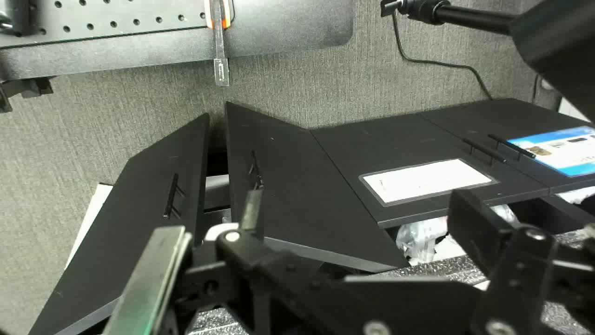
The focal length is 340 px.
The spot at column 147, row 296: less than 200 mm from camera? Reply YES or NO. YES.
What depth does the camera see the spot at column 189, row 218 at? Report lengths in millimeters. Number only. 554
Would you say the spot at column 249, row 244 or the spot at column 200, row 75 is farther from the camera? spot at column 200, row 75
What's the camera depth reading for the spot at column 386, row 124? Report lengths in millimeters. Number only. 1158
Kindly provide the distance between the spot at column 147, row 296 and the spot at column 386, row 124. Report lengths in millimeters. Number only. 1138
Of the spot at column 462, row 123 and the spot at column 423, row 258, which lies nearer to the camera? spot at column 423, row 258
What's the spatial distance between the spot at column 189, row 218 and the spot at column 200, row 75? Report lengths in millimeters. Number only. 721
